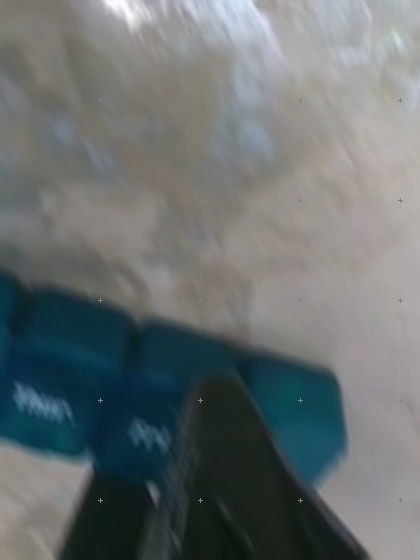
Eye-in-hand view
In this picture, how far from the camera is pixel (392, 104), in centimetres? That's 17.8 cm.
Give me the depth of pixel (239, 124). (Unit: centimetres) It's roughly 18.1 cm from the lens.
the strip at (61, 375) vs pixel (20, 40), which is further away Looks like the strip at (61, 375).
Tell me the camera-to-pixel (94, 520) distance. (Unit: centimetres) 22.0 cm, roughly.
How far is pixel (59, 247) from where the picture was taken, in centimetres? 20.3 cm.
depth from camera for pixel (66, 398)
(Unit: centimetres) Pixel (66, 398) sits about 20.2 cm away.
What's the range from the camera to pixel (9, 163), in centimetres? Estimated at 18.8 cm.
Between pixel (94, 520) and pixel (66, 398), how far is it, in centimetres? They're about 4.0 cm apart.
